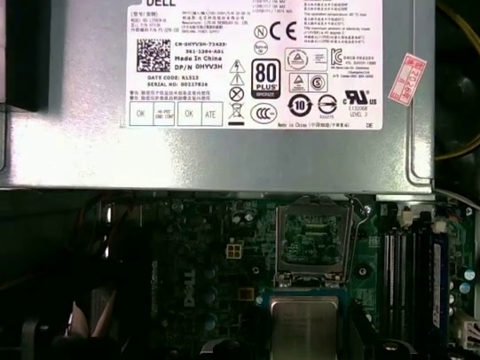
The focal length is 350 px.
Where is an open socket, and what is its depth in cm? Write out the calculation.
Location: (310, 235)
Edges: (276, 241), (348, 243)
Apparent span = √((348 − 276)² + (243 − 241)²) = 72 px
Real span ≈ 5.1 cm
Distance from the camera = focal length × real span ÷ apparent span = 350 × 5.1 ÷ 72 = 24.8 cm
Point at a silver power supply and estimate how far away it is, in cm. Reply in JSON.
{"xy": [223, 71], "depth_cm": 10.5}
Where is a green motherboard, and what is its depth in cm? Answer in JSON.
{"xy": [205, 266], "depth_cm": 24.7}
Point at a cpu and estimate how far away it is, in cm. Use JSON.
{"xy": [303, 332], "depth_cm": 15.0}
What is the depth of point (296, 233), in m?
0.25
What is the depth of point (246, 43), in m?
0.11
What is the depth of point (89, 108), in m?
0.10
